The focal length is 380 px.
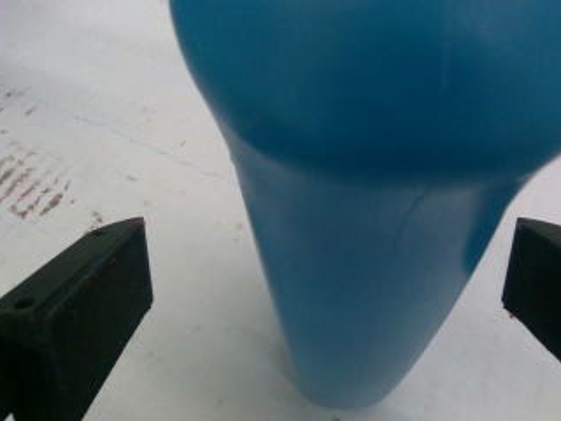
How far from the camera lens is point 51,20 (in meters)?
0.350

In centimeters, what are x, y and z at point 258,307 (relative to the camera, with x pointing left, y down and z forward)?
(1.1, 4.8, 18.6)

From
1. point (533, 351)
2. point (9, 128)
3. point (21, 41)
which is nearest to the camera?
point (533, 351)

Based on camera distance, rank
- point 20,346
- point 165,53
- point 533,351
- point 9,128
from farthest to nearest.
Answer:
point 165,53 → point 9,128 → point 533,351 → point 20,346

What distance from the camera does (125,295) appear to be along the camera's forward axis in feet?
0.264

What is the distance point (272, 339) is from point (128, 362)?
0.219 ft

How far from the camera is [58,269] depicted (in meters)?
0.071

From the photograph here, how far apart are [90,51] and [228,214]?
211 millimetres

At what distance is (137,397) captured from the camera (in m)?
0.167

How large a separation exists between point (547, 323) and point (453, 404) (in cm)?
9.5

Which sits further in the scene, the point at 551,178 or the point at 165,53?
the point at 165,53

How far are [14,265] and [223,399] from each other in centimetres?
13.8

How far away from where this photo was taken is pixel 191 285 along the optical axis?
0.639ft

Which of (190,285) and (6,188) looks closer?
(190,285)

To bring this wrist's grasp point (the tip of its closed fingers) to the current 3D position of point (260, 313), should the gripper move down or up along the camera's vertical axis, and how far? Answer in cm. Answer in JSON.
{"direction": "down", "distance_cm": 4.1}

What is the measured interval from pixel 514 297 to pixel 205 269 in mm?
145

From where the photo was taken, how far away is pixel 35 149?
257mm

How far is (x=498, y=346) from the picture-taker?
0.546 feet

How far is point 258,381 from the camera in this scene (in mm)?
167

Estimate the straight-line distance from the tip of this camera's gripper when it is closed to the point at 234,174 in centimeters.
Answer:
13.2

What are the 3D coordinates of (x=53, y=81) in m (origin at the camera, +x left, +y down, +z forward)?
(0.177, -0.100, 0.298)

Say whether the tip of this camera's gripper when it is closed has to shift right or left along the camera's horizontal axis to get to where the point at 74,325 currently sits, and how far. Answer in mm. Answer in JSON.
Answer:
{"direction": "left", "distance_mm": 46}

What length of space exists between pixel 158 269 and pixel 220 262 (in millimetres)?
32

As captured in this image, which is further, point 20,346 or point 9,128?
point 9,128

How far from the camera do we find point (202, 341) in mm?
178

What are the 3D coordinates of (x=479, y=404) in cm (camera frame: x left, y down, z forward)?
(-8.3, 8.0, 15.5)

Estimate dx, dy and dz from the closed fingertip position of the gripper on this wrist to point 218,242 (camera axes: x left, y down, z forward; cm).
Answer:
(4.5, 0.9, 9.5)
